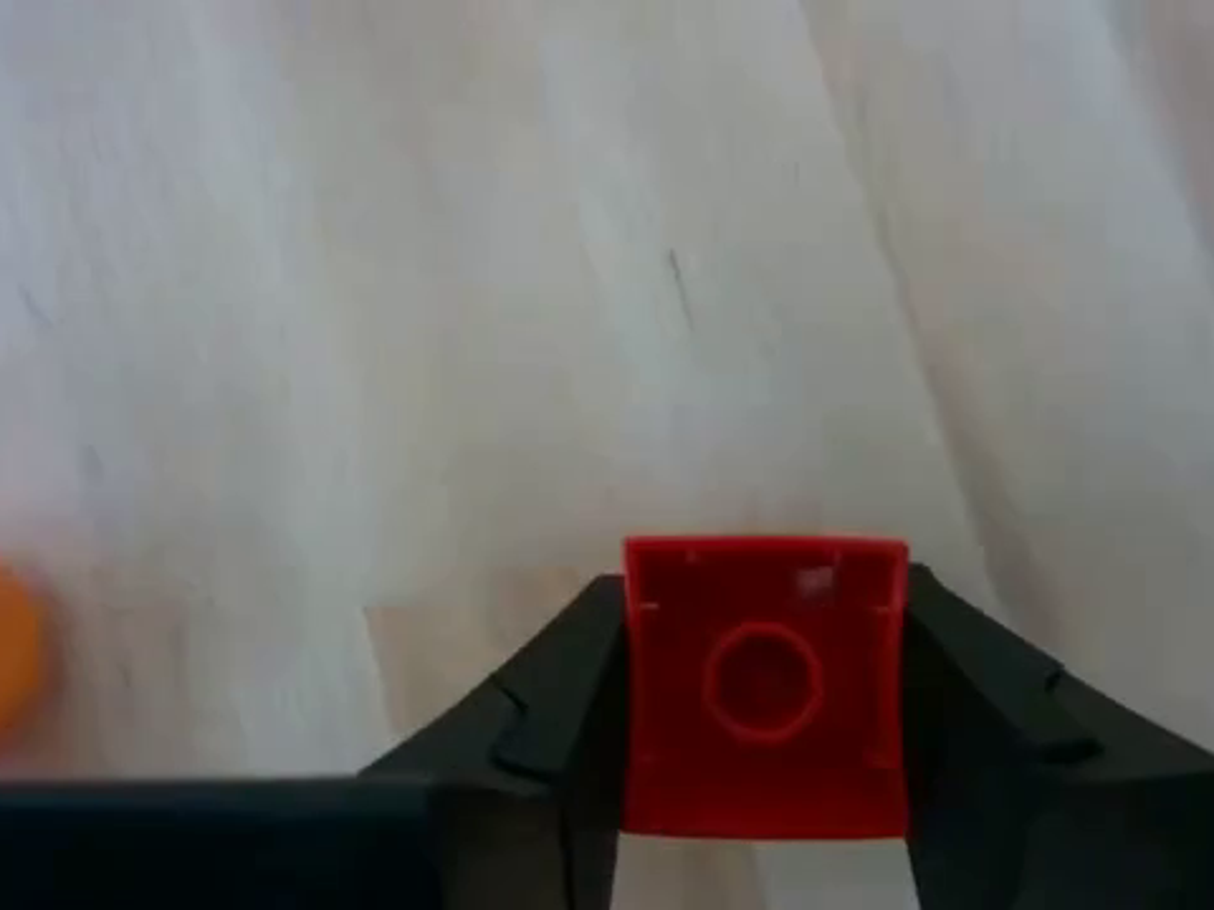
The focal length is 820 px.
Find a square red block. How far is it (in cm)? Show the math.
Location: (762, 683)
Edges: (766, 537), (766, 837)
Apparent size = 837 − 537 = 300 px
Real size ≈ 3.3 cm
Depth = focal length × real size / apparent size = 820 × 3.3 / 300 = 9.0 cm
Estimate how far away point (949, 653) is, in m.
0.078
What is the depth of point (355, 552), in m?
0.117
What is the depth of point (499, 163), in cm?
12.4
